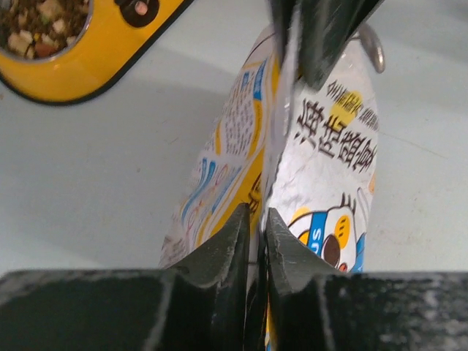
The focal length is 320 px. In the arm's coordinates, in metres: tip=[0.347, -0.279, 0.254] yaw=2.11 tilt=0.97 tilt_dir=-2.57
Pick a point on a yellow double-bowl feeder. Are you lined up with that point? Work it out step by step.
Yellow double-bowl feeder: pixel (62, 45)
Spot straight below the gripper: (267, 207)
Offset right in the picture ≈ -0.249 m
Offset up in the picture ≈ 0.200 m
Picture right, in the arm's axes = (cos(yaw), sin(yaw)) = (cos(2.11), sin(2.11)) = (-0.513, 0.858)
Picture up, in the arm's axes = (-sin(yaw), cos(yaw)) = (-0.858, -0.513)
Move = offset right × picture right + offset up × picture up = -0.249 × (-0.513, 0.858) + 0.200 × (-0.858, -0.513) = (-0.044, -0.316) m
Goal = tip + move = (0.347, -0.279) + (-0.044, -0.316) = (0.303, -0.595) m
Length of the move = √((-0.044)² + (-0.316)²) = 0.319 m
Lined up (within 0.02 m)? 0.319 ≥ 0.02, so no
